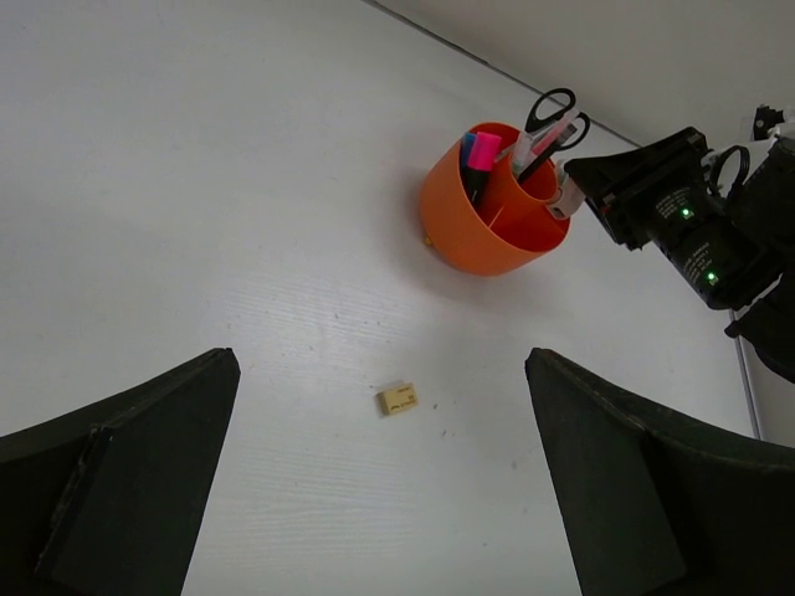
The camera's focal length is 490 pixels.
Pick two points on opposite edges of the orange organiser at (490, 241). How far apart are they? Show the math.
Real size ≈ 15.5 cm
Edge pixels: (421, 198), (566, 230)
Size in the image = √((566 − 421)² + (230 − 198)²) = 148 px
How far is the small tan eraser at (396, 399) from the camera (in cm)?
47.6
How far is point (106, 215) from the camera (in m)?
0.39
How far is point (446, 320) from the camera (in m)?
0.52
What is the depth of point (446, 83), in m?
0.63
